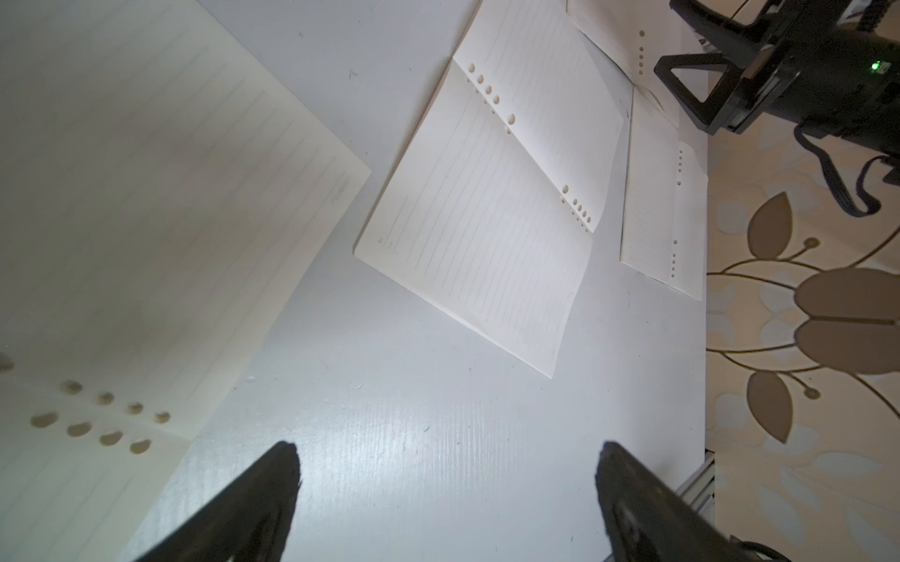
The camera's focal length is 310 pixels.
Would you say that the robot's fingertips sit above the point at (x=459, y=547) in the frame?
yes
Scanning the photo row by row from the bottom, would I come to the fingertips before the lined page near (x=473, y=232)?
yes
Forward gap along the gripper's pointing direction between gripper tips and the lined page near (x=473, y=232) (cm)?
15.8 centimeters
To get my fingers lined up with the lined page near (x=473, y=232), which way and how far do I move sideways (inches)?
right: 0.7 inches
